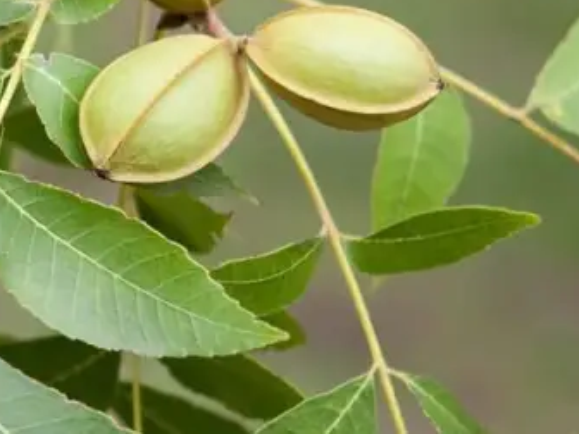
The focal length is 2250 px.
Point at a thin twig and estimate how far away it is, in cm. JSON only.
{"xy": [467, 88], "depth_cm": 55.0}
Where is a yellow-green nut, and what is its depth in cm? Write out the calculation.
Pixel: (345, 66)
Edges: (247, 42), (440, 88)
Size in pixels = √((440 − 247)² + (88 − 42)²) = 198 px
Physical size ≈ 4.3 cm
Distance from the camera = focal length × physical size / size in pixels = 2250 × 4.3 / 198 = 48.9 cm
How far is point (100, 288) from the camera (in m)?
0.449
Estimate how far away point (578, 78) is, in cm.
59.6
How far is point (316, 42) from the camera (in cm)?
48.5
